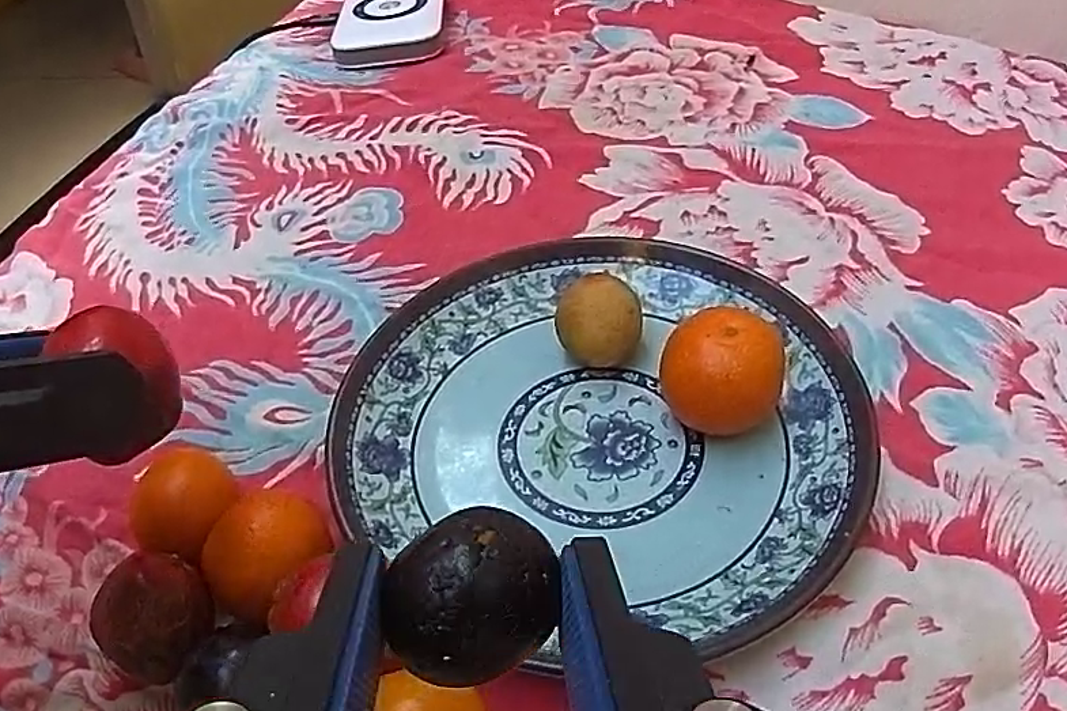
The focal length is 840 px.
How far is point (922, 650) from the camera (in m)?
0.174
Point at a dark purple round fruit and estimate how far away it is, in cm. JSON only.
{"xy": [472, 598], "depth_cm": 11.1}
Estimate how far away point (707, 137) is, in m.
0.341
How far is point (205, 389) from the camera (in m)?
0.267
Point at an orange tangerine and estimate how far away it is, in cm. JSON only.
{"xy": [723, 370], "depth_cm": 20.9}
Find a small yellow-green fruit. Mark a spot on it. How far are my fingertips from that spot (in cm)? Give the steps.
Where the fingertips would meet: pixel (485, 579), depth ≈ 12.9 cm
Small yellow-green fruit: pixel (598, 320), depth ≈ 23.7 cm
Forward = object depth - fingertip depth = 23.7 - 12.9 = 10.8 cm
Right of the fingertips ≈ 3.3 cm
Down from the fingertips ≈ -4.5 cm
Straight-line distance = sqrt(forward^2 + right^2 + down^2) = sqrt(10.8^2 + 3.3^2 + (-4.5)^2) = 12.2 cm
